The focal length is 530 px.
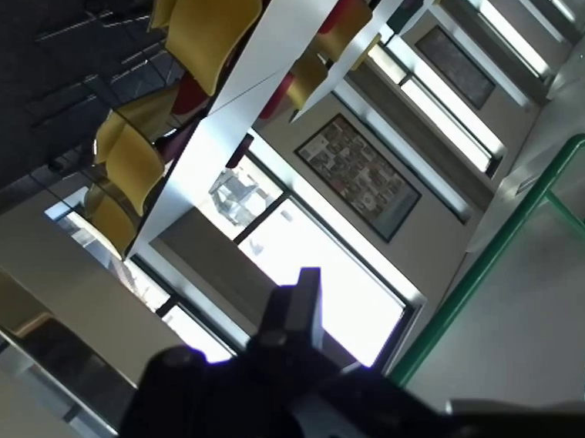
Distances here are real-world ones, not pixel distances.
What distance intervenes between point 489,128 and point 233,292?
4.55 metres

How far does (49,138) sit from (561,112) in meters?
5.81

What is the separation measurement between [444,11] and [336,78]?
12.534ft

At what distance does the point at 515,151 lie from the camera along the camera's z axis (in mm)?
6800

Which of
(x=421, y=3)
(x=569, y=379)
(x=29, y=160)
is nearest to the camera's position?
(x=569, y=379)

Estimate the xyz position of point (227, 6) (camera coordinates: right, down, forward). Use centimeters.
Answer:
(-20.8, -70.5, 178.8)

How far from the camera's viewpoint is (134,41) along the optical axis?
10.003 feet

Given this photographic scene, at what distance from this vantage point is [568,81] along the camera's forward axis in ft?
24.14

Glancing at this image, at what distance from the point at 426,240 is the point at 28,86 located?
3697mm

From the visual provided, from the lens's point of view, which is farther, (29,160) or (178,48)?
(29,160)

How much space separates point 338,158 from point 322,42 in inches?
72.04

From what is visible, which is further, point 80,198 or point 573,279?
point 80,198

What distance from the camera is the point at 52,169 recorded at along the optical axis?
3491mm

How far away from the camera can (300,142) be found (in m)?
5.06

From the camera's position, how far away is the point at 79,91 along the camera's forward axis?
9.975 ft

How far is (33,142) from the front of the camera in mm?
3091

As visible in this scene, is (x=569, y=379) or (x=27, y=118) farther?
(x=27, y=118)

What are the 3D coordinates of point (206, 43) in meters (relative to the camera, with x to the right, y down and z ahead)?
(-0.289, -0.610, 1.882)

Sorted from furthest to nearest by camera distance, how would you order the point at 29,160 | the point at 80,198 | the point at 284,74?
the point at 80,198, the point at 29,160, the point at 284,74

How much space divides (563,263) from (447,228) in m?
2.05

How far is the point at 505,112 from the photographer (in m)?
7.14

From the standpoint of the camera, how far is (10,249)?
3467mm

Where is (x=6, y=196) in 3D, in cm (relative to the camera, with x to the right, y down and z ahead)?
(-167.4, -13.3, 337.6)
